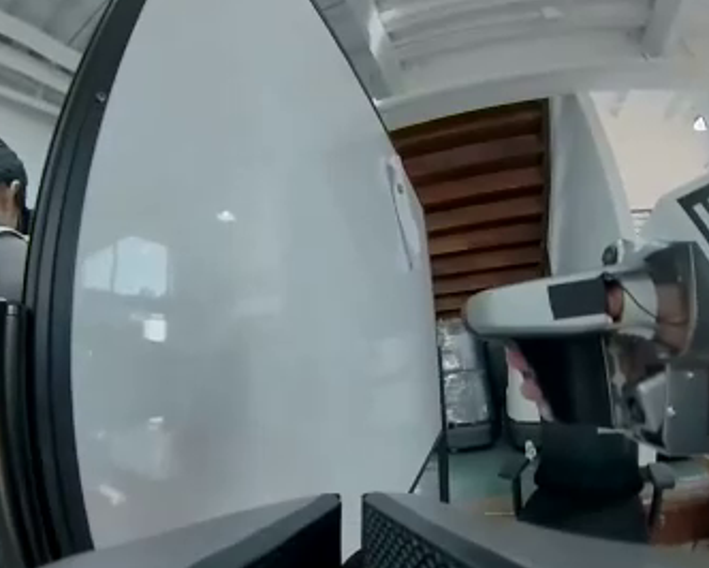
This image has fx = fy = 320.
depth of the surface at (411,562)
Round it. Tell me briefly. The surface at (411,562) appears at a camera distance of 7 cm.
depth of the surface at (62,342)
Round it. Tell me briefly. The surface at (62,342) appears at a camera distance of 10 cm.
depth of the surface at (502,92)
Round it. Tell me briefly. The surface at (502,92) appears at a camera distance of 171 cm.
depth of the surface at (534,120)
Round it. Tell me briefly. The surface at (534,120) appears at a camera distance of 195 cm.
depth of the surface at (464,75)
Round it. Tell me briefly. The surface at (464,75) appears at a camera distance of 168 cm.
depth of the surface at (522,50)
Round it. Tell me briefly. The surface at (522,50) appears at a camera distance of 157 cm.
